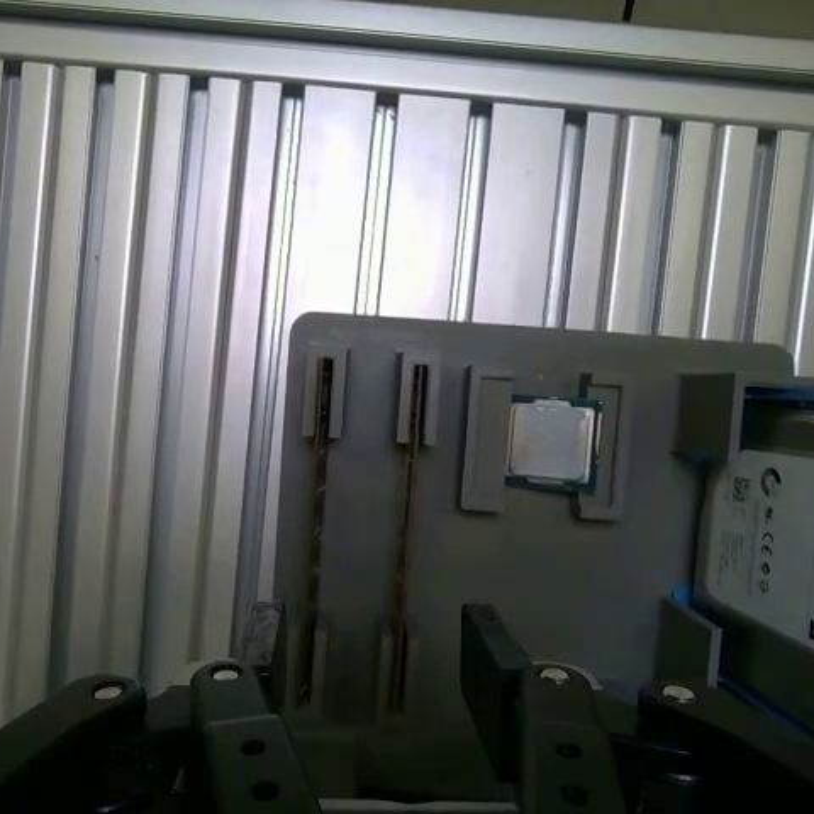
* **width of the processor chip in scene:** 3.2 cm
* **proximity winner the silver hard drive vs the processor chip:** the silver hard drive
* **range the processor chip at pixel column 548, row 440 to the grey holder at pixel column 546, row 585:** 6.1 cm
